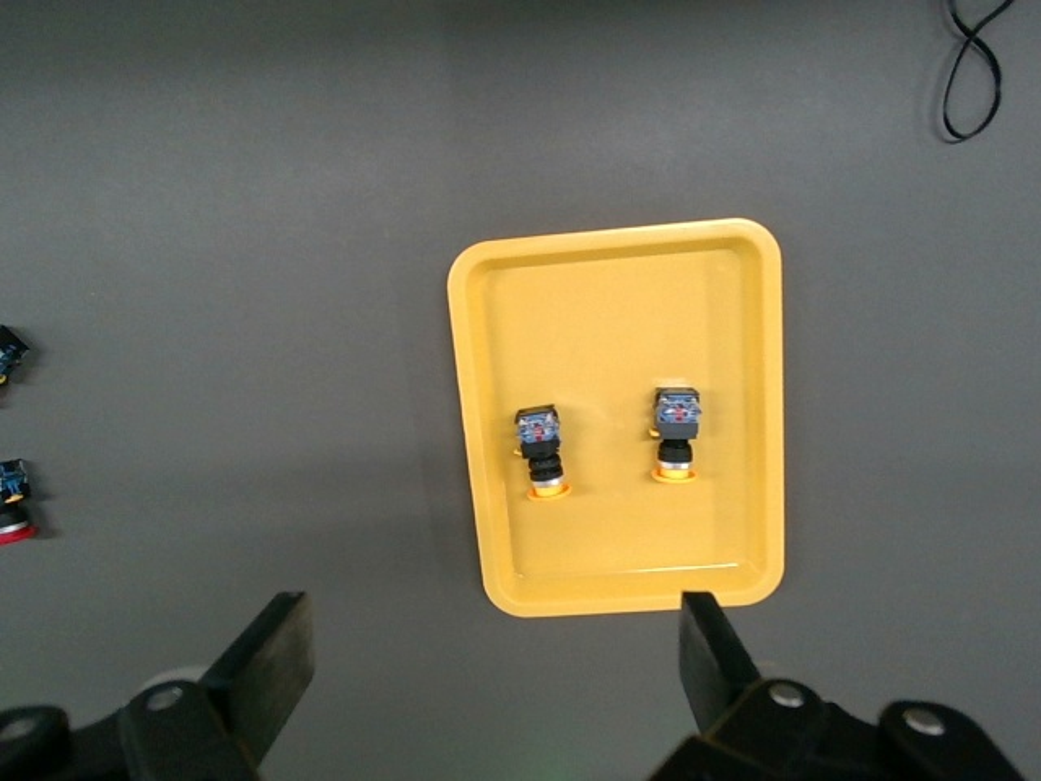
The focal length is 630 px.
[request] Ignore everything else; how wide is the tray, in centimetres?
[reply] 26.5
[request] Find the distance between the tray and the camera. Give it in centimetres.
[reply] 53.3
